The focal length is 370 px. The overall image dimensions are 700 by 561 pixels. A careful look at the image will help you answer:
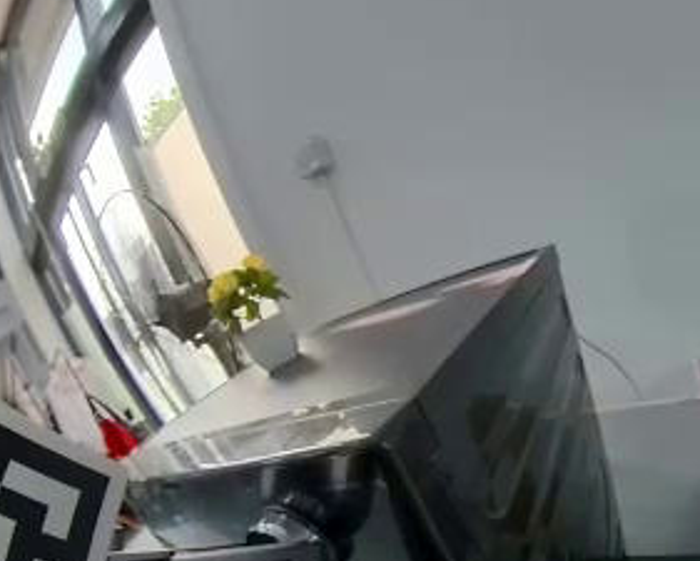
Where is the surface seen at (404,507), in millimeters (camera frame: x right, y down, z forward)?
(21, 107, 159)

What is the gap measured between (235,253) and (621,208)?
5.139 feet

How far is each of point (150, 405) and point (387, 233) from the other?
3049 mm

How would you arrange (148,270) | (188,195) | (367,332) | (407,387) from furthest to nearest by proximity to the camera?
(148,270), (188,195), (367,332), (407,387)

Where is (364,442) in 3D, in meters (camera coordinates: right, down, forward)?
(0.004, 0.073, 0.165)

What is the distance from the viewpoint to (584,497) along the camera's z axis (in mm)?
348

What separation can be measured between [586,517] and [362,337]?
0.37 metres

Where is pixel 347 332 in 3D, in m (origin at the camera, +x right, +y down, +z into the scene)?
(-0.005, 0.070, 0.533)

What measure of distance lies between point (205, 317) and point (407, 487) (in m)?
1.20

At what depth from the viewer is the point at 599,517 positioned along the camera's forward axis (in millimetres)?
381

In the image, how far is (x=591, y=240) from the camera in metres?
0.73

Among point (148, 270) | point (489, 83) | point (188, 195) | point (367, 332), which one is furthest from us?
point (148, 270)

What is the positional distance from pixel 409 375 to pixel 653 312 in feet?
2.50

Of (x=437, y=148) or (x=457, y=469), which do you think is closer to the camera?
(x=457, y=469)

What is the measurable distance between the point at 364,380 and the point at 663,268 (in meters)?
0.75

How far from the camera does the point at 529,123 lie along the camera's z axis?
75.8 centimetres

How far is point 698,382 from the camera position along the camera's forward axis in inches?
20.65

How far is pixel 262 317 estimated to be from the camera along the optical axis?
0.55 m

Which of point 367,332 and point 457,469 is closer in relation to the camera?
point 457,469

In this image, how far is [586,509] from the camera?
1.114 feet

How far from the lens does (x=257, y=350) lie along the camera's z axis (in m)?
0.55

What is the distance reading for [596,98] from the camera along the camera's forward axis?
0.66 meters

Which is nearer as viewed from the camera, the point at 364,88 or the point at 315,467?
the point at 315,467
